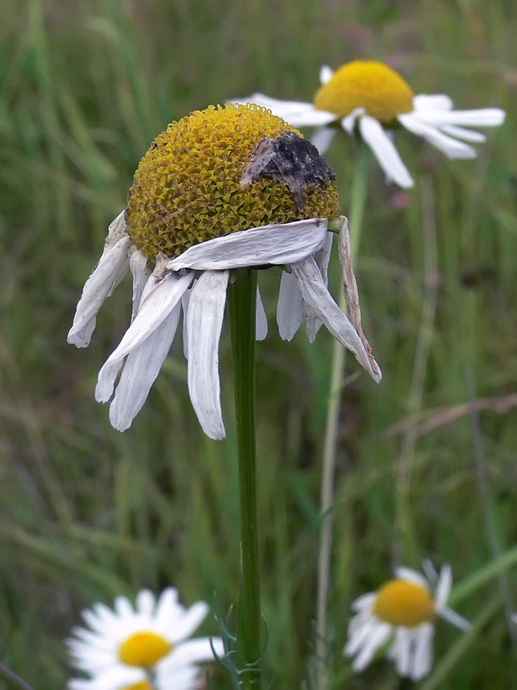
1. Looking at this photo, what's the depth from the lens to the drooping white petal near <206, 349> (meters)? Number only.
0.078
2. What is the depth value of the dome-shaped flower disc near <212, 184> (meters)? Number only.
0.082
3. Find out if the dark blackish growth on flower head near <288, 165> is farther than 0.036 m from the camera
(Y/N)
Y
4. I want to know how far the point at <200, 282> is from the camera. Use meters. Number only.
0.079
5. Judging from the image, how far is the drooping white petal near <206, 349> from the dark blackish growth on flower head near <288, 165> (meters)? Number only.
0.014
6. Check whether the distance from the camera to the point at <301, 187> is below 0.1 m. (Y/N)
Y
